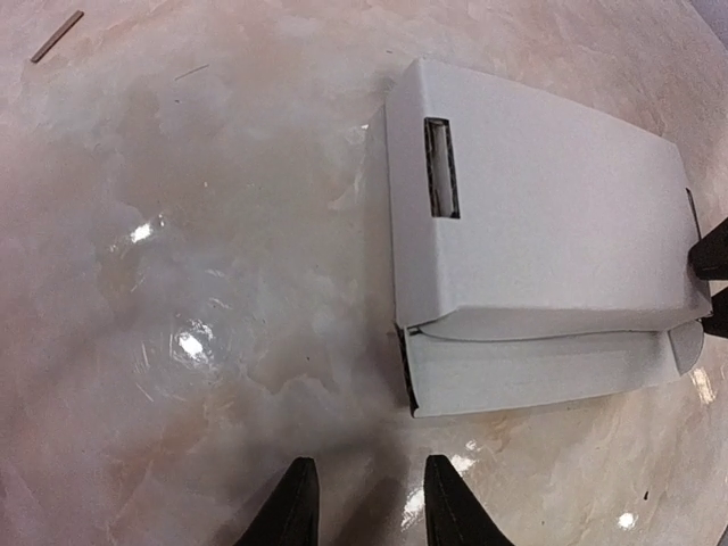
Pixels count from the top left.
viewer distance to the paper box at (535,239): 10.1 centimetres
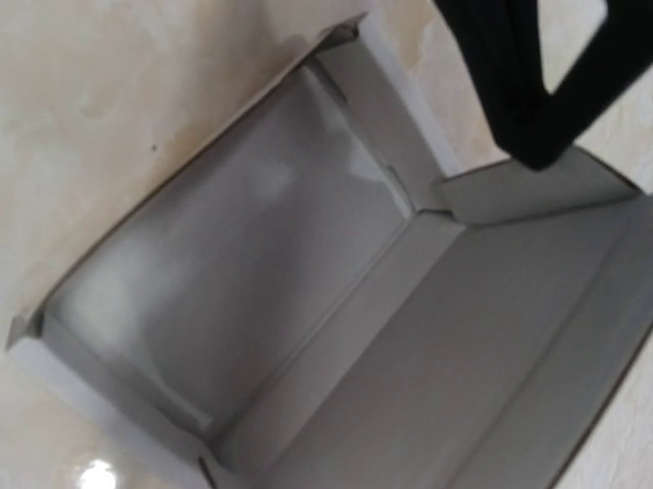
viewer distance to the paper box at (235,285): 16.8 centimetres
